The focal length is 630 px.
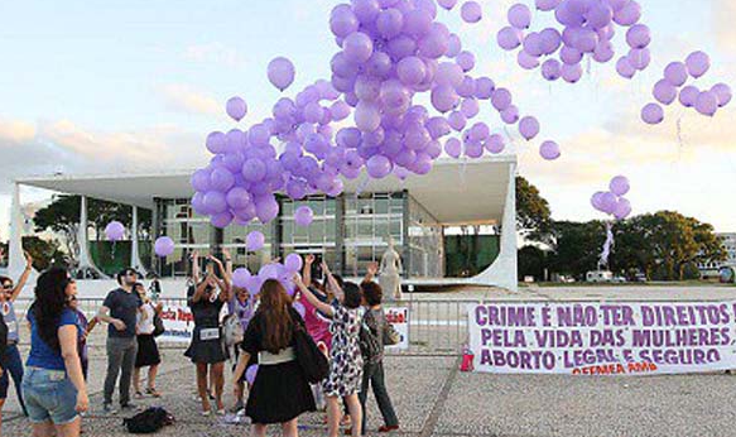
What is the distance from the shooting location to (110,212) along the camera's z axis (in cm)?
4650

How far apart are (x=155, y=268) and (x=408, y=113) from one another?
33.3 meters

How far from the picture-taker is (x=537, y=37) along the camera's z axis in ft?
21.9

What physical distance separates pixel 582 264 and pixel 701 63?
2306 inches

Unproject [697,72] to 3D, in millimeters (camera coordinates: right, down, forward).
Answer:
(3272, -1449, 6457)

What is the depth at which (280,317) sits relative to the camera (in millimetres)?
4431

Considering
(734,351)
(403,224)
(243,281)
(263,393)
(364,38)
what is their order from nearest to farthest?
1. (263,393)
2. (364,38)
3. (243,281)
4. (734,351)
5. (403,224)

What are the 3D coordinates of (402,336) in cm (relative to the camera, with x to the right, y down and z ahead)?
(62, 217, 1162)

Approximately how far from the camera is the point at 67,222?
50.2 m

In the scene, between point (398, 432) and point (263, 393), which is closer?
point (263, 393)

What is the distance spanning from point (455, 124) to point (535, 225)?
2065 inches

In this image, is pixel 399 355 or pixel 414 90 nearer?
pixel 414 90

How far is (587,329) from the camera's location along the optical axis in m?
9.29

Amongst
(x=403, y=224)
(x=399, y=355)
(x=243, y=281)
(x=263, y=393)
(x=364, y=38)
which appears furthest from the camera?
(x=403, y=224)

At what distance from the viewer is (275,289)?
4533 millimetres

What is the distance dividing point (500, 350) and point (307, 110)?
468 cm

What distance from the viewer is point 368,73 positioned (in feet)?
19.2

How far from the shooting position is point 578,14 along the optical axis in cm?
627

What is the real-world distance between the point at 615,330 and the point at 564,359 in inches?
33.2

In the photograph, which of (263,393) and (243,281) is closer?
(263,393)

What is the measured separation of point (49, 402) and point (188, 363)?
665cm

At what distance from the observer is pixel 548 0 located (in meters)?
6.53

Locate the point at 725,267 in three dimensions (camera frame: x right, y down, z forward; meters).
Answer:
(37.66, 5.15, 68.33)
